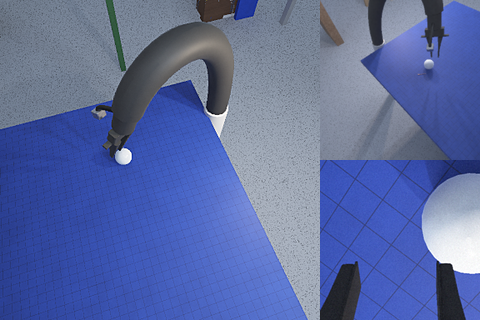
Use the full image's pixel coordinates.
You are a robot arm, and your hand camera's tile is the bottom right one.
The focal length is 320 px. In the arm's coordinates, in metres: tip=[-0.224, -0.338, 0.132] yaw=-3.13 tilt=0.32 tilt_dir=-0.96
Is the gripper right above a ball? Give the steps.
Ball: pixel (472, 223)
Spot straight below the gripper: (423, 230)
Gap right in the picture ≈ 0.027 m
Gap up in the picture ≈ 0.011 m
Picture right, in the arm's axes = (cos(yaw), sin(yaw)) = (cos(-3.13), sin(-3.13)) = (-1.000, -0.012)
Picture up, in the arm's axes = (-sin(yaw), cos(yaw)) = (0.012, -1.000)
Move = gap right × picture right + gap up × picture up = 0.027 × (-1.000, -0.012) + 0.011 × (0.012, -1.000) = (-0.027, -0.011) m
Target = tip + move = (-0.224, -0.338) + (-0.027, -0.011) = (-0.251, -0.349) m
Length of the move = √((-0.027)² + (-0.011)²) = 0.029 m
Lined up (within 0.02 m)? 0.029 ≥ 0.02, so no
